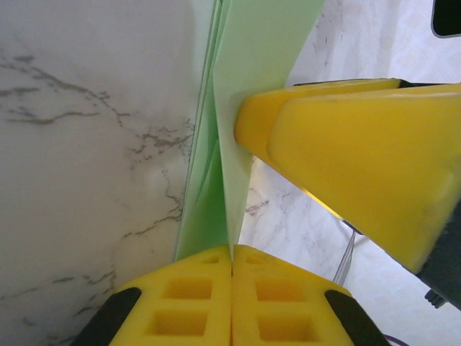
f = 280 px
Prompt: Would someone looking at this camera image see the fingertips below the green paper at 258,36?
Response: Yes

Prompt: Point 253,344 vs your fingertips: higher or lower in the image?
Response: Lower

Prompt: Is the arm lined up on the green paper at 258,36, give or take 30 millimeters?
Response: No

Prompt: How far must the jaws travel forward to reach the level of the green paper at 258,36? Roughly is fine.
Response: 2 inches

